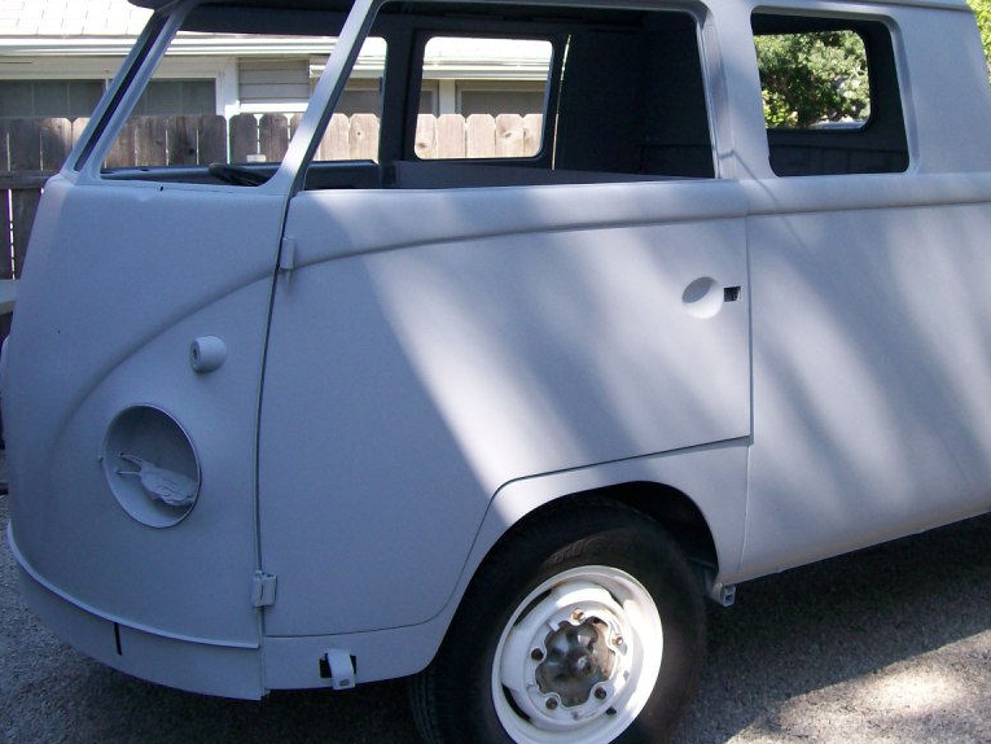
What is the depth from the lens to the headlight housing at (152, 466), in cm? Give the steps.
Edges: (151, 406), (151, 527)
Physical size parallel to the image plane ≈ 22.1 cm
Apparent size = 527 − 406 = 121 px
Focal length ≈ 1380 px
Distance = focal length × physical size / apparent size = 1380 × 22.1 / 121 = 252.0 cm
